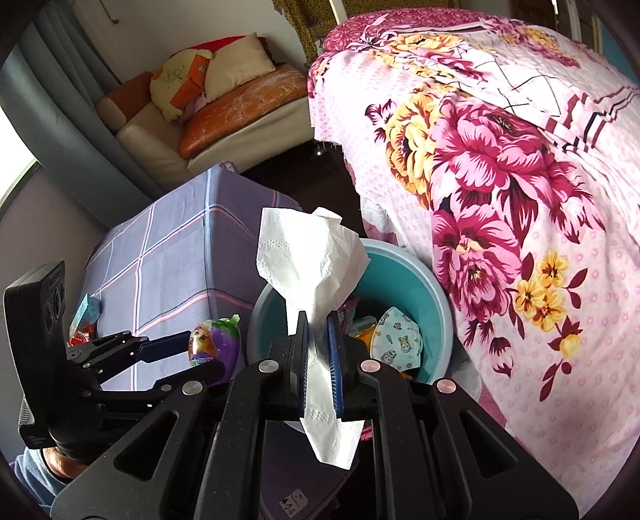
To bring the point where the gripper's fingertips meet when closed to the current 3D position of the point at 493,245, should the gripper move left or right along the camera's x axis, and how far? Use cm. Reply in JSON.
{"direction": "right", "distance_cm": 13.1}

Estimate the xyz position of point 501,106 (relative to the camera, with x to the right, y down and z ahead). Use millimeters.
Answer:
(196, -161, 166)

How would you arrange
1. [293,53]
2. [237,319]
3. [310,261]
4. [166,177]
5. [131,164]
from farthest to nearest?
[293,53] → [166,177] → [131,164] → [237,319] → [310,261]

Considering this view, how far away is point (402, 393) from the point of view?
0.061 m

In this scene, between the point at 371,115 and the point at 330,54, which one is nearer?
the point at 371,115

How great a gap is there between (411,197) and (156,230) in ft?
1.450

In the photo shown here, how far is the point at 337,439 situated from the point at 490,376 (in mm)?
143

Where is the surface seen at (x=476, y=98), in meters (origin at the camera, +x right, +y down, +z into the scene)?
(0.180, -0.179, 0.188)

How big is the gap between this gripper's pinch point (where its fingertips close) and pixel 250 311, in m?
0.220

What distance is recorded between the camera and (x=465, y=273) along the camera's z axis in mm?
195

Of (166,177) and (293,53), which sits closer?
(166,177)

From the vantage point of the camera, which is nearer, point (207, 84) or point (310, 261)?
point (310, 261)

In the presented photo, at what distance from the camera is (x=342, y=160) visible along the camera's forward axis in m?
1.136

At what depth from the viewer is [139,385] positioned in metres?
0.233

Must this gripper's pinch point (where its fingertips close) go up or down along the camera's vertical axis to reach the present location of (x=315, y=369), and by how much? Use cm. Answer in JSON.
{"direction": "down", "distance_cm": 2.3}

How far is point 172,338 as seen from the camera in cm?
17.6

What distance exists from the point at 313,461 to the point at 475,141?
1.413 feet

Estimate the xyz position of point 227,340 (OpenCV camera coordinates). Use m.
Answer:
(-0.070, 0.065, 0.178)

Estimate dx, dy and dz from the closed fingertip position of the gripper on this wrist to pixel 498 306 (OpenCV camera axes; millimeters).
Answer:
(145, 2, 26)

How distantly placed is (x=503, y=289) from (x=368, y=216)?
0.350 meters

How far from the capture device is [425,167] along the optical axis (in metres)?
0.210

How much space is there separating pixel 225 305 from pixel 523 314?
11.87 inches

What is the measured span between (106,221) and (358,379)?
107.9 centimetres

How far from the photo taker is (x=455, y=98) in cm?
19.4

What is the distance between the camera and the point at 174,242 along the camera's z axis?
0.349 metres

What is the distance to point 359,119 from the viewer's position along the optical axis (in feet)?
1.020

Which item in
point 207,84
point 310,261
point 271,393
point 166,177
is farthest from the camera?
point 207,84
